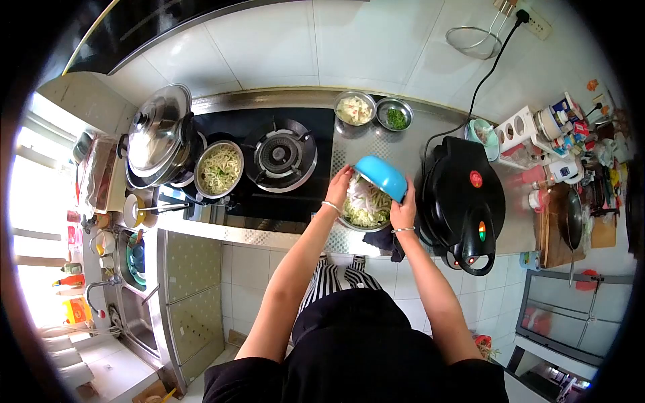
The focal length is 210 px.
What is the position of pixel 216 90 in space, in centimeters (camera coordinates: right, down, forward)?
(-44.8, -46.1, 63.9)

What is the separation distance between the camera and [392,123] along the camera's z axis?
0.66 m

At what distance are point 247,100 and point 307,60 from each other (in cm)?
30.9

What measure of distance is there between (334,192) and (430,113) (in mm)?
550

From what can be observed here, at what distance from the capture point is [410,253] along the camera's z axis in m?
0.44

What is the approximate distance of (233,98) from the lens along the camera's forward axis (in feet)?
2.24

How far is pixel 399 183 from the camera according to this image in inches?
18.43

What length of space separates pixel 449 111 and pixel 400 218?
546 millimetres

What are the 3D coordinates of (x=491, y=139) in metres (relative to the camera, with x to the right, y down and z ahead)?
(0.659, -0.272, 0.608)

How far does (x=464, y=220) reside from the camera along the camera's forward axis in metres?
0.51

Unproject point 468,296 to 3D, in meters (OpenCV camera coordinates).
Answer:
(1.176, 0.755, 1.314)

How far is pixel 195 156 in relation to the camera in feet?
2.03

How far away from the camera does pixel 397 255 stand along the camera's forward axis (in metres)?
0.60

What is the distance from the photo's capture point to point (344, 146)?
685 mm

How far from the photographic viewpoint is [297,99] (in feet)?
2.28
